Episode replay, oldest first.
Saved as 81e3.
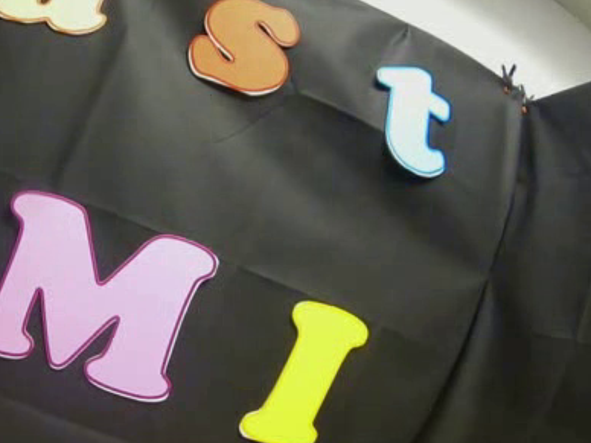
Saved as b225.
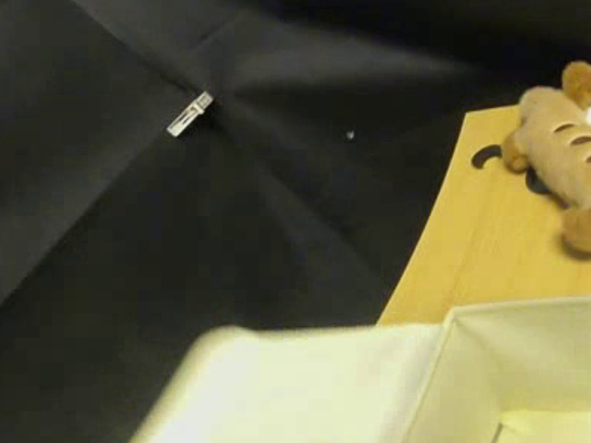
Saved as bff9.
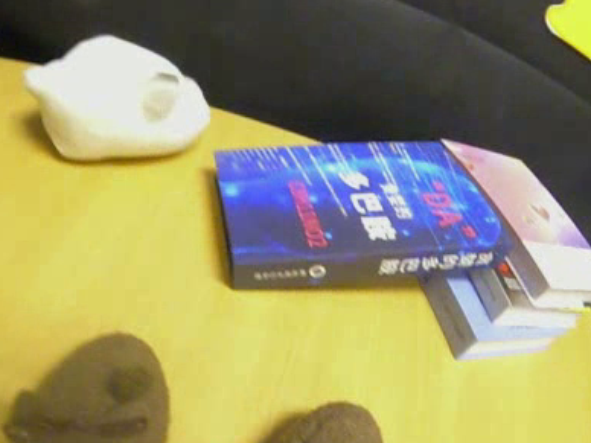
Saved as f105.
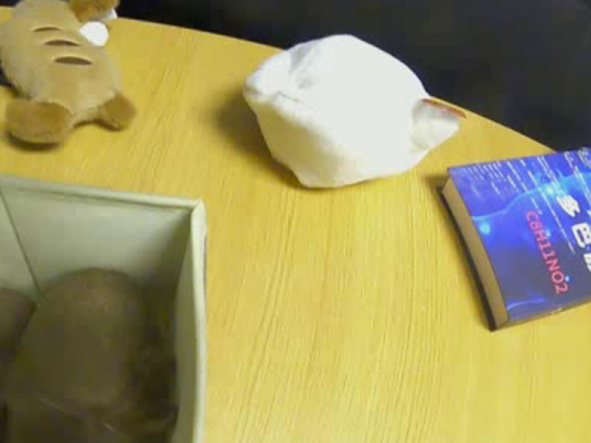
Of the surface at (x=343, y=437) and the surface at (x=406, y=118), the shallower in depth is the surface at (x=343, y=437).
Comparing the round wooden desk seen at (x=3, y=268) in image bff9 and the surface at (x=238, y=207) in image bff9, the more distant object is the surface at (x=238, y=207) in image bff9.
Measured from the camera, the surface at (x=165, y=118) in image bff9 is 46 centimeters away.
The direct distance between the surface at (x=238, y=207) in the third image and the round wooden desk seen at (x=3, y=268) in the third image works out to 21 centimeters.
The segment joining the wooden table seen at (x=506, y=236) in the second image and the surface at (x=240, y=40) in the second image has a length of 56 centimeters.
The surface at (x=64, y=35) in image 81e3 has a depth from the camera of 79 centimeters.
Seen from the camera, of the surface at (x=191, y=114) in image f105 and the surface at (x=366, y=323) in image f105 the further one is the surface at (x=191, y=114) in image f105.
